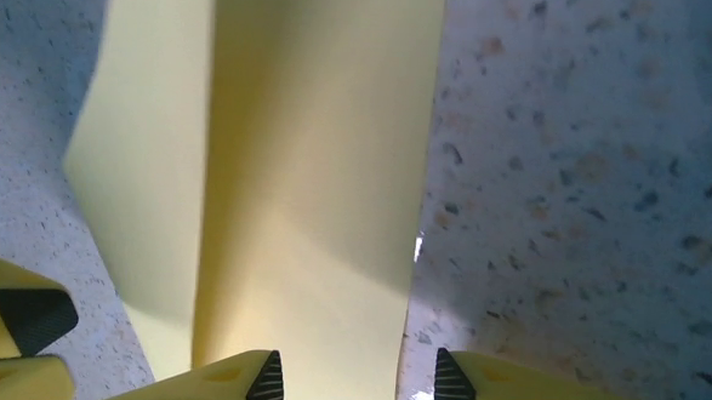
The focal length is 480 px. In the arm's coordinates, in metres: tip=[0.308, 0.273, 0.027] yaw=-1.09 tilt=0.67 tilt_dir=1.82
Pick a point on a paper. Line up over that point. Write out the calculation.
Paper: pixel (322, 60)
Where the gripper would land: (406, 332)
Offset right in the picture ≈ -0.021 m
Offset up in the picture ≈ 0.059 m
Picture right, in the arm's axes = (cos(yaw), sin(yaw)) = (cos(-1.09), sin(-1.09)) = (0.462, -0.887)
Picture up, in the arm's axes = (-sin(yaw), cos(yaw)) = (0.887, 0.462)
Move = offset right * picture right + offset up * picture up = -0.021 * (0.462, -0.887) + 0.059 * (0.887, 0.462) = (0.043, 0.046) m
Target = tip + move = (0.308, 0.273) + (0.043, 0.046) = (0.351, 0.319) m
Length of the move = sqrt(0.043^2 + 0.046^2) = 0.063 m
Lined up before moving (within 0.02 m)? 0.063 >= 0.02, so no
